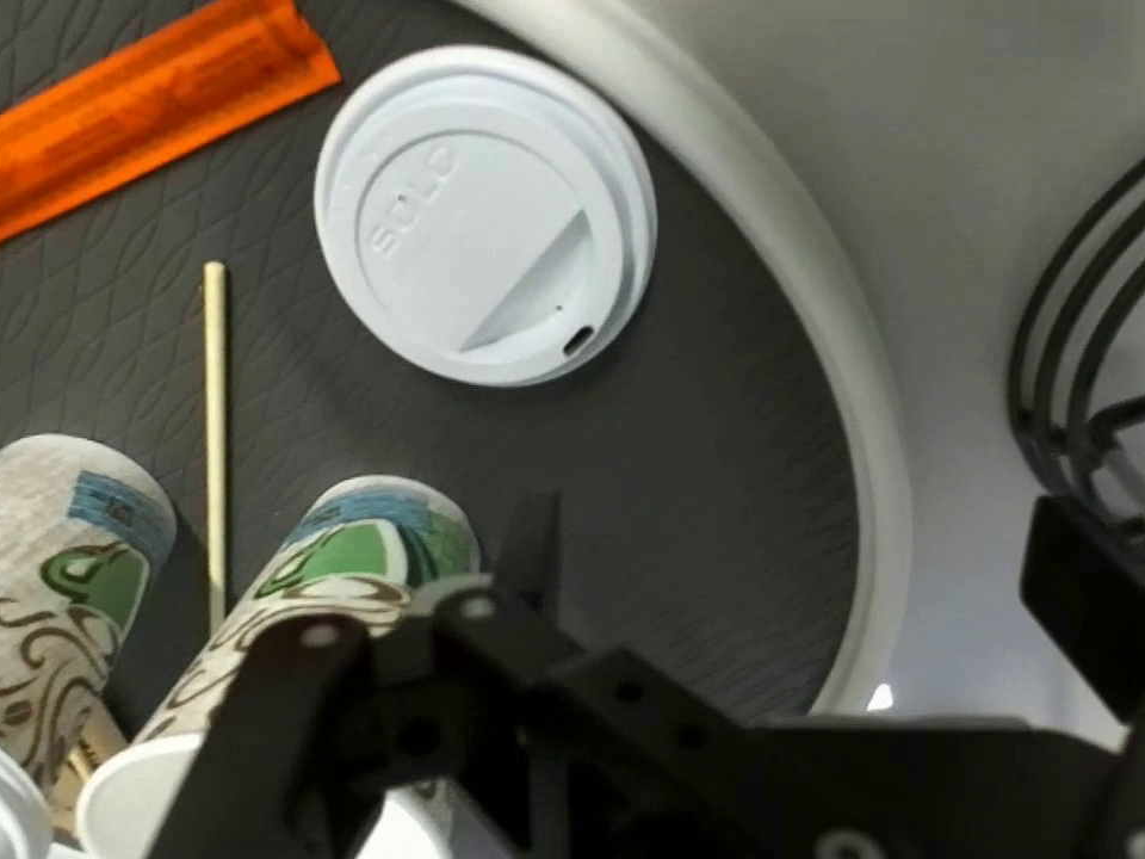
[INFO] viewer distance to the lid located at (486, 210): 22 cm
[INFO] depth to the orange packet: 22 cm
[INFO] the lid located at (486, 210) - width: 9 cm
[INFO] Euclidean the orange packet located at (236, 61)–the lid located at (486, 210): 7 cm
